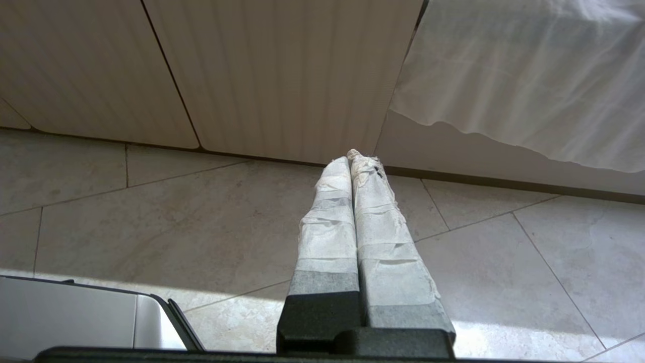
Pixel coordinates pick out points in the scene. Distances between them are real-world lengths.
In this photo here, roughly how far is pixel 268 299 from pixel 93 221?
1.529ft

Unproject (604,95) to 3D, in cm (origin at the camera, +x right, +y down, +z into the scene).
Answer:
(51.7, -16.0, 59.2)

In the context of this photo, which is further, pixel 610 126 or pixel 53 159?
pixel 53 159

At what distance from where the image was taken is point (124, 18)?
534 millimetres

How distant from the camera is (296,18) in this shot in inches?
19.92

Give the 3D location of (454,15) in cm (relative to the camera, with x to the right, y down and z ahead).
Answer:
(20.2, -25.9, 50.1)

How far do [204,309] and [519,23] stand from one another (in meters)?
0.78

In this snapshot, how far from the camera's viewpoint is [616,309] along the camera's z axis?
0.75 meters

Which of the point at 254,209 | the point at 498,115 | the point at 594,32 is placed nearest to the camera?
the point at 594,32

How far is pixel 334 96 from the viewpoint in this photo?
64.1cm

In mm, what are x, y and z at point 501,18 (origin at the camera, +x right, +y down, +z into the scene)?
(276, -253, 500)

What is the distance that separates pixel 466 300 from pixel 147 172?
0.85 metres

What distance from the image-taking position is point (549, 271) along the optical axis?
79.5 cm

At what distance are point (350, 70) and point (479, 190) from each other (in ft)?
1.80

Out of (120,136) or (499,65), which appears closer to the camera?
(499,65)

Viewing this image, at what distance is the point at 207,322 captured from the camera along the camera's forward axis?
67.0cm

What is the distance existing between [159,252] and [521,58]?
828 mm

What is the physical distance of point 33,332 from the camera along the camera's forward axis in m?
0.42

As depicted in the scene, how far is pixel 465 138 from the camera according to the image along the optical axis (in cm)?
72.9

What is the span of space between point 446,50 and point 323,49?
0.677ft

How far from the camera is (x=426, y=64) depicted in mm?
567

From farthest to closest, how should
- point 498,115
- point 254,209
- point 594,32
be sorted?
point 254,209 > point 498,115 > point 594,32
